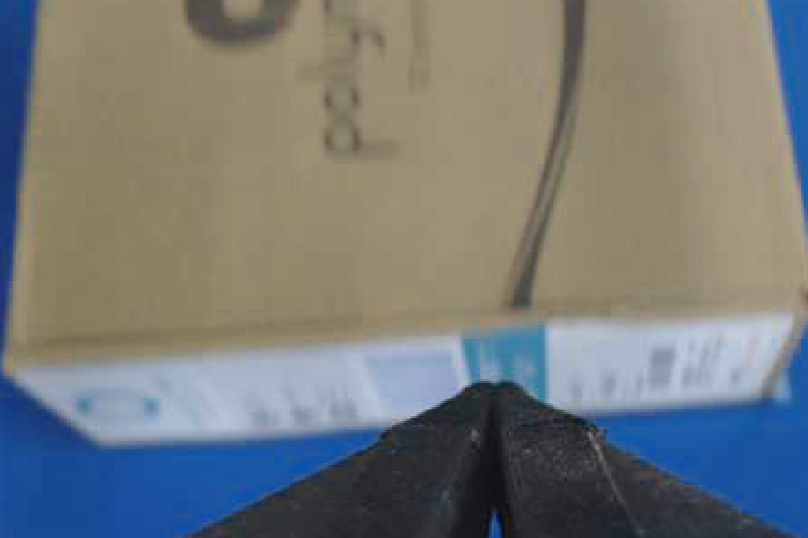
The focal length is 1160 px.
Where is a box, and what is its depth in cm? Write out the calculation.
Location: (413, 134)
Edges: (22, 186), (797, 186)
Apparent span = 797 − 22 = 775 px
True span ≈ 19.6 cm
Depth = focal length × true span ÷ apparent span = 1160 × 19.6 ÷ 775 = 29.3 cm
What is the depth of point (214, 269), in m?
0.288
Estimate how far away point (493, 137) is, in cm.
29.5
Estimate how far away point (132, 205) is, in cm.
29.3
